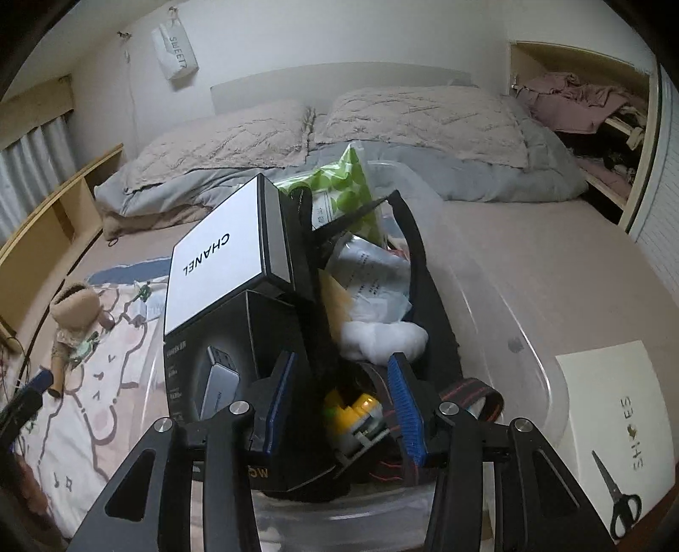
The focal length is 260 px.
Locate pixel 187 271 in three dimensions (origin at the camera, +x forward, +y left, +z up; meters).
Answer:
(0.172, 0.116, 0.016)

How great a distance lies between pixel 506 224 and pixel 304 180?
53.4 cm

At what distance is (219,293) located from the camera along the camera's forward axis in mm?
141

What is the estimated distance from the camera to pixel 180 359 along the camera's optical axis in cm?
14.0

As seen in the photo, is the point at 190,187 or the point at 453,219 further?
the point at 190,187

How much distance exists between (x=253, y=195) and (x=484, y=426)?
0.180 m

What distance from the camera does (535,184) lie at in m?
0.593

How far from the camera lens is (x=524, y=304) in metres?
0.385

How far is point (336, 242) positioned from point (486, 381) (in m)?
0.275

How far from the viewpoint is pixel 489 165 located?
63.1cm

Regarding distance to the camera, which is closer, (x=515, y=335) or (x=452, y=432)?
(x=452, y=432)

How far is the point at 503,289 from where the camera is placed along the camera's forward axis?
41.6cm

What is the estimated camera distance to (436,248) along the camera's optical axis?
0.513 meters

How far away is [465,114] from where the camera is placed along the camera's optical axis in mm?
626

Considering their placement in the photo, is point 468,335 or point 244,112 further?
point 244,112

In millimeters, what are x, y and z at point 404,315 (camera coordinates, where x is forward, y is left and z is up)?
(200, -48, -18)

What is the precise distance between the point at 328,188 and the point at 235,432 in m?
0.268
